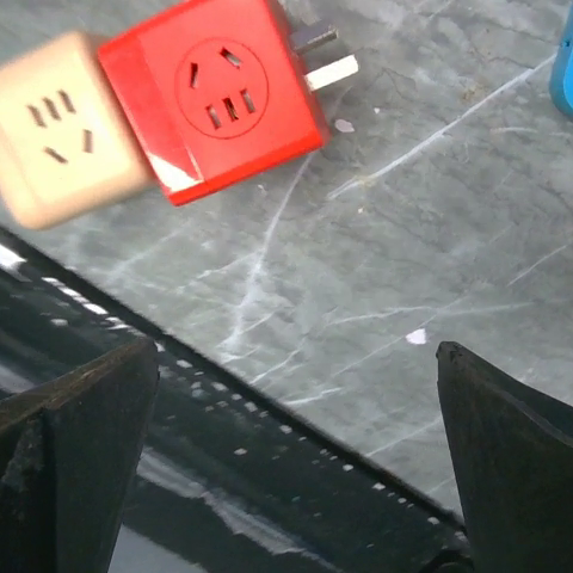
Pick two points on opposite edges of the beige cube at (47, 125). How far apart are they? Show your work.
True span ≈ 5.6 cm
Endpoints: (20, 57), (83, 213)
Span in the image = sqrt((83 - 20)^2 + (213 - 57)^2) = 168 px
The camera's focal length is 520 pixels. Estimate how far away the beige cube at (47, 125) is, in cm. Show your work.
Depth = focal length * true span / span in the image = 520 * 5.6 / 168 = 17.3 cm
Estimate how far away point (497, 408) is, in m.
0.097
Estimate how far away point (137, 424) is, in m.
0.133
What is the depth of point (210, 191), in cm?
18.3
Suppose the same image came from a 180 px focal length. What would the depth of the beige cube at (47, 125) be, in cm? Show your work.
Depth = focal length * true span / span in the image = 180 * 5.6 / 168 = 6.0 cm
